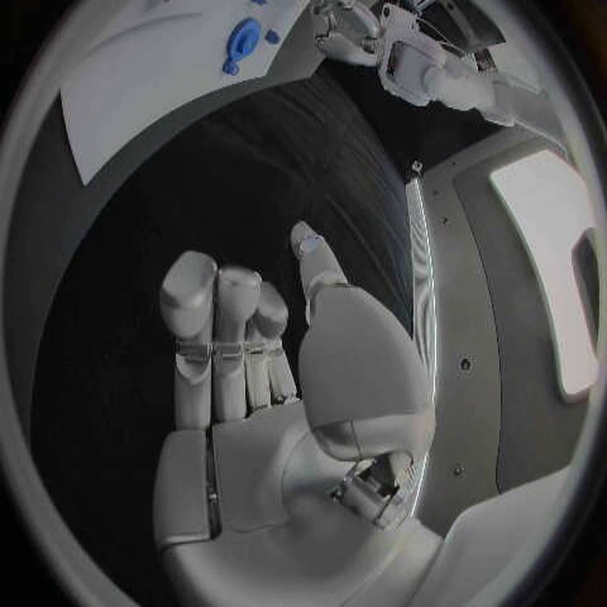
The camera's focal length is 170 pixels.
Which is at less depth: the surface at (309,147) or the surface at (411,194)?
the surface at (309,147)
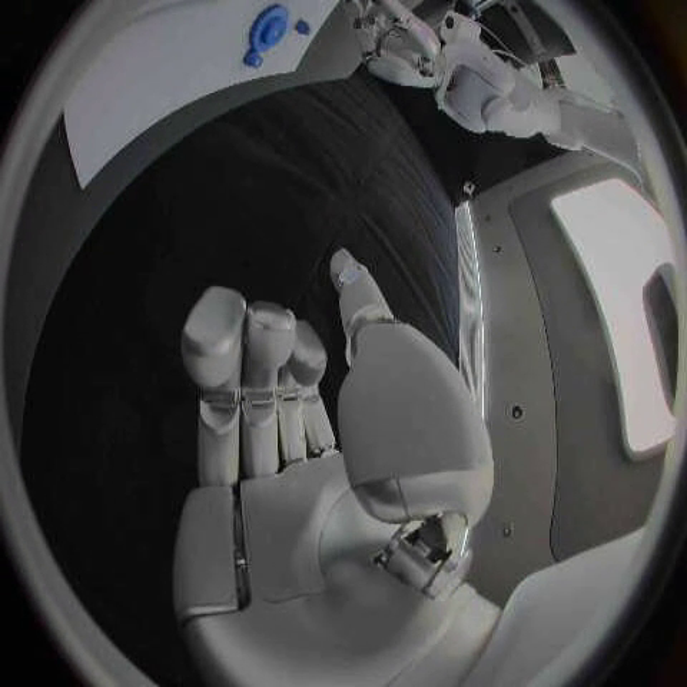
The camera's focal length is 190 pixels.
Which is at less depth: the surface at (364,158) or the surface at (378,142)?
the surface at (364,158)
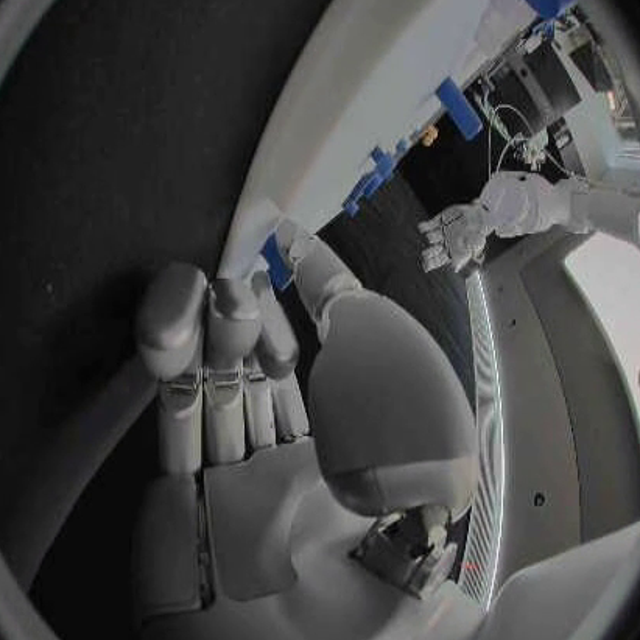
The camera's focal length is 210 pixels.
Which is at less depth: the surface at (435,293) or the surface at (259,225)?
the surface at (259,225)
